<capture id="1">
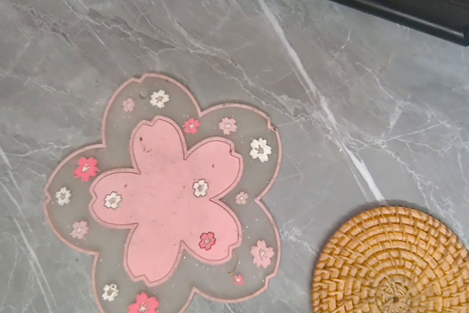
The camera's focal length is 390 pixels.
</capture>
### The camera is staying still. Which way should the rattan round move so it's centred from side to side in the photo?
left

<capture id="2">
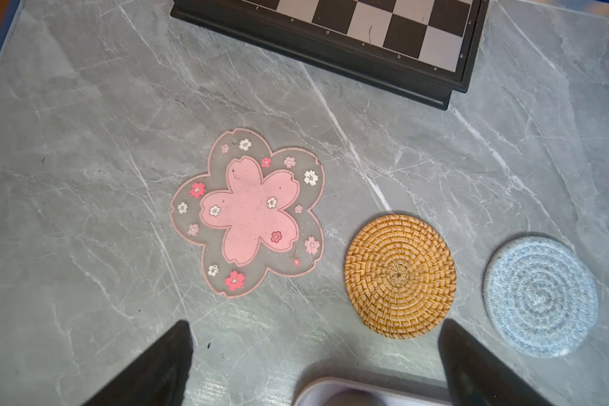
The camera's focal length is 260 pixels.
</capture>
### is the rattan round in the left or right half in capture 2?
right

